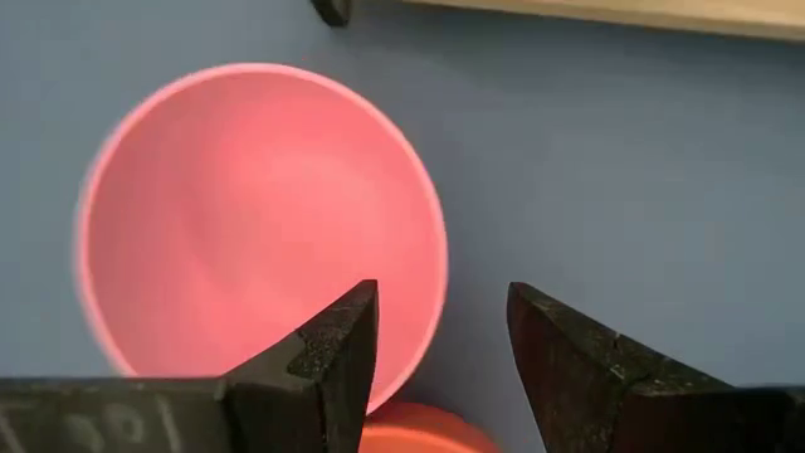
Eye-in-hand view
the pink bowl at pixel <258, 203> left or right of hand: left
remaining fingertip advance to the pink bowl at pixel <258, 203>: 12.0 centimeters
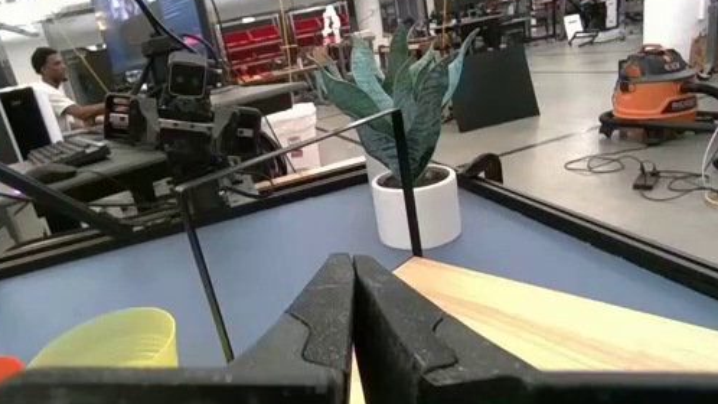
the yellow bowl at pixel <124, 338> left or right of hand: left
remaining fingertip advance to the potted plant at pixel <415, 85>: 41.4 centimeters
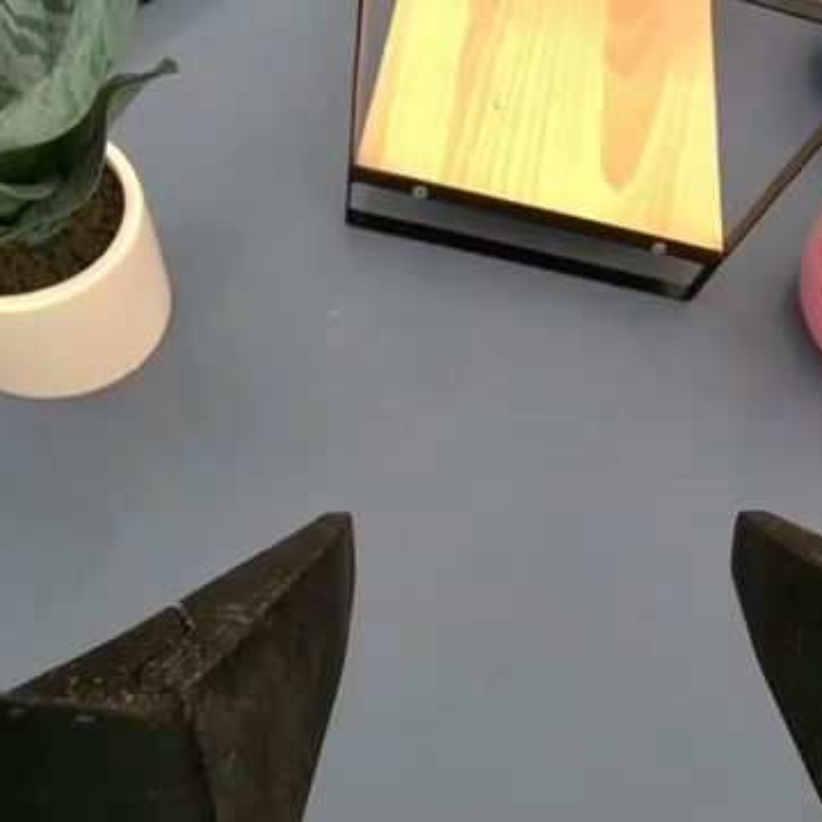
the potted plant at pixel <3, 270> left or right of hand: left
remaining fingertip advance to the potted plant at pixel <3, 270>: 17.6 centimeters
